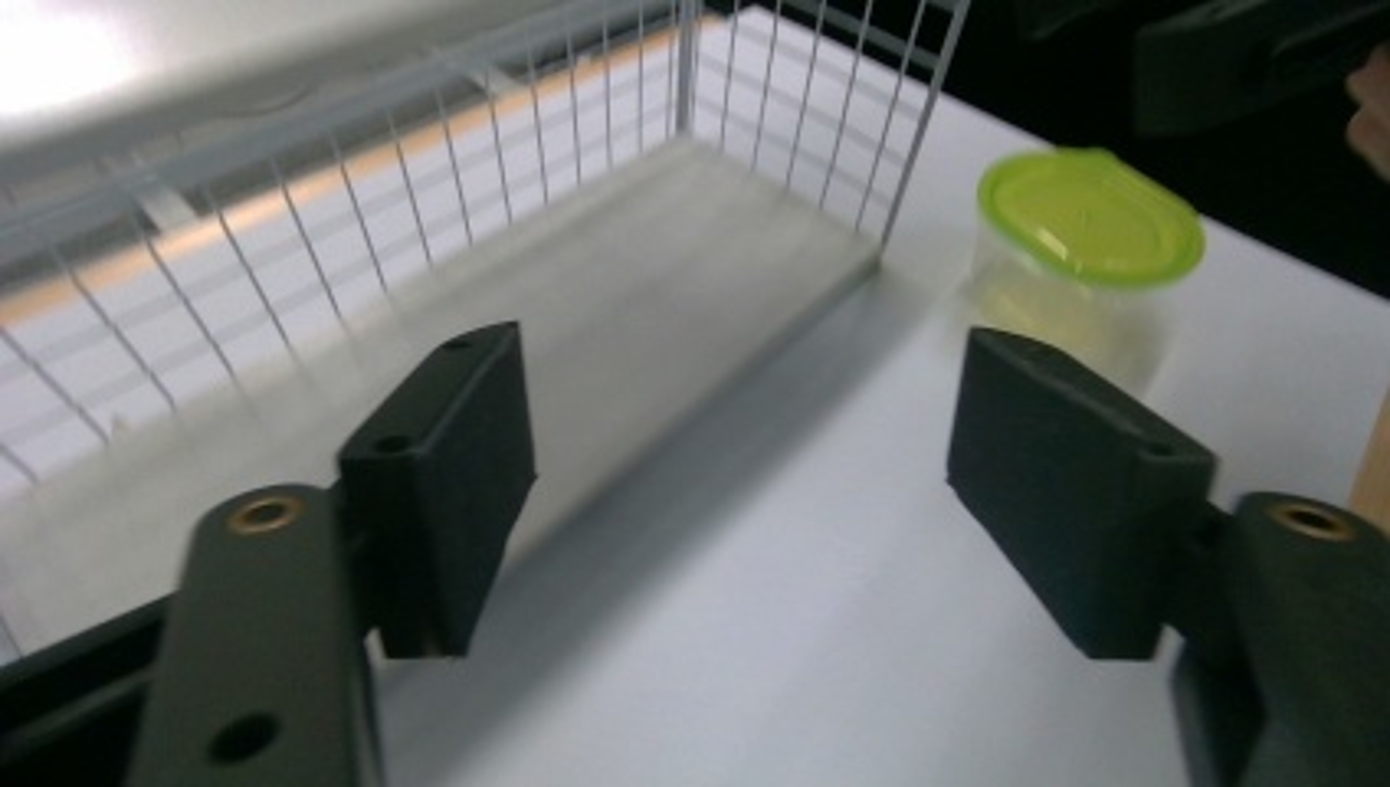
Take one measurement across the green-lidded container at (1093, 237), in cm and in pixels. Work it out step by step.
Actual span ≈ 8.6 cm
Edge pixels: (982, 208), (1158, 289)
Span in pixels = √((1158 - 982)² + (289 - 208)²) = 194 px
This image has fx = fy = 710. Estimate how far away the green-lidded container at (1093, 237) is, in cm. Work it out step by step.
Distance from the camera = focal length × actual span / span in pixels = 710 × 8.6 / 194 = 31.5 cm
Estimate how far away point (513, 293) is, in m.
0.349
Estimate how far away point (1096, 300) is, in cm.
36.0
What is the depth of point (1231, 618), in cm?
6.7
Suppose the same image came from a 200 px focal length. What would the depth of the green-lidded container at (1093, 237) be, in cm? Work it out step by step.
Distance from the camera = focal length × actual span / span in pixels = 200 × 8.6 / 194 = 8.9 cm
